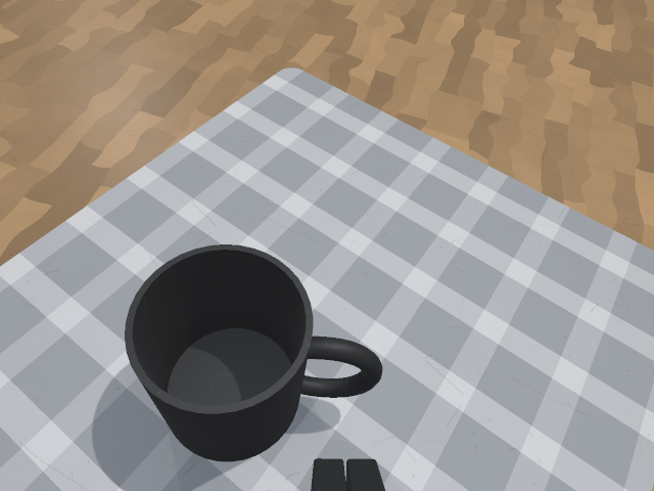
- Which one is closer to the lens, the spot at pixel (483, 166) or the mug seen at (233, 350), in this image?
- the mug seen at (233, 350)
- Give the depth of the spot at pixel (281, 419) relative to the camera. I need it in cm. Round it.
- 22 cm
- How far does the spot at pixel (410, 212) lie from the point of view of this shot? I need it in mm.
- 354 mm
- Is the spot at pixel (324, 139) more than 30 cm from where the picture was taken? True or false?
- true
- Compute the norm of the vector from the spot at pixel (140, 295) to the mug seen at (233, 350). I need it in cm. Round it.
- 9 cm
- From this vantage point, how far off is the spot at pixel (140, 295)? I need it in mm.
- 194 mm
